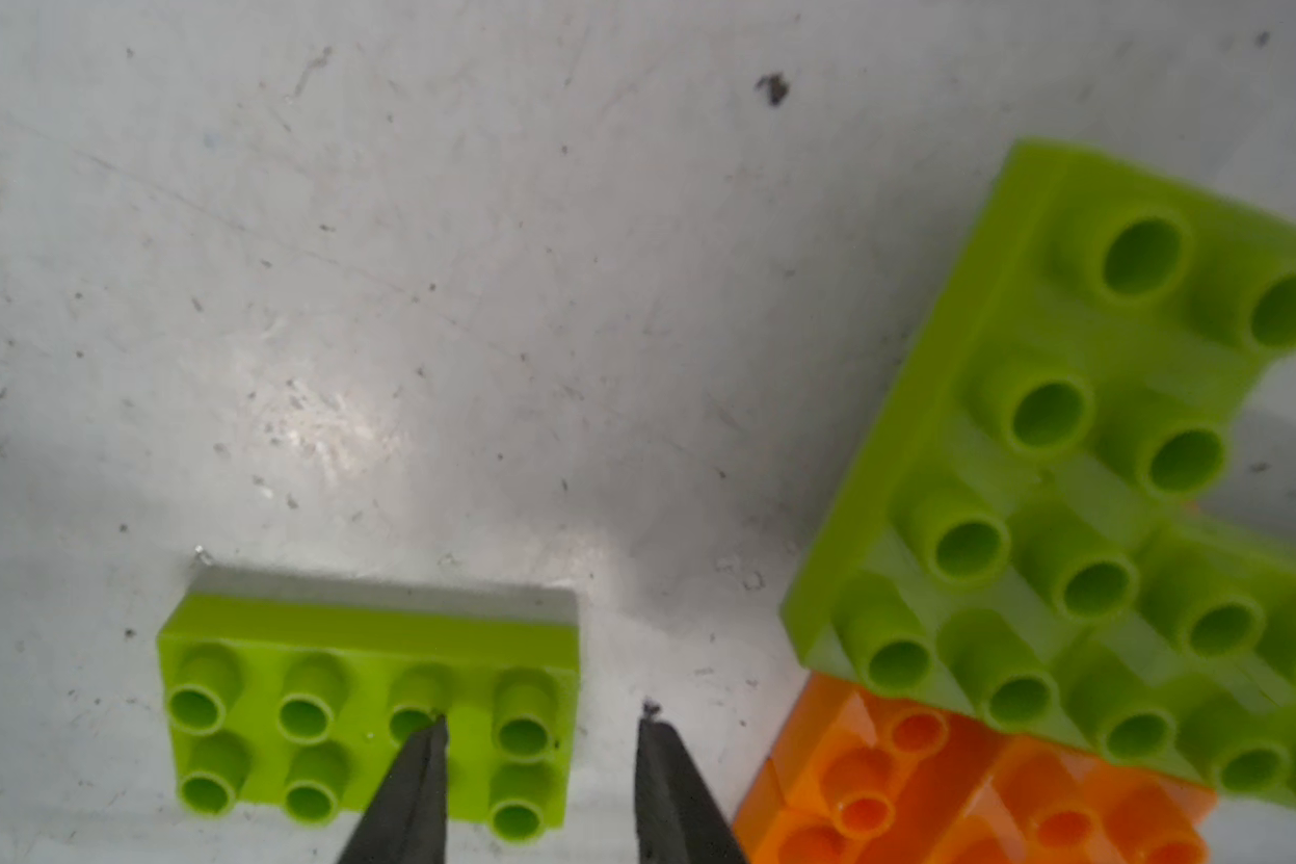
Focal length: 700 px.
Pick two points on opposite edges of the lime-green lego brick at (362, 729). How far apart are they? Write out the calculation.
True span ≈ 3.3 cm
Edge pixels: (355, 811), (373, 610)
Apparent span = √((373 − 355)² + (811 − 610)²) = 202 px
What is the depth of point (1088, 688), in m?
0.09
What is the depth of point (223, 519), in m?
0.11
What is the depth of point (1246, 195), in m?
0.09
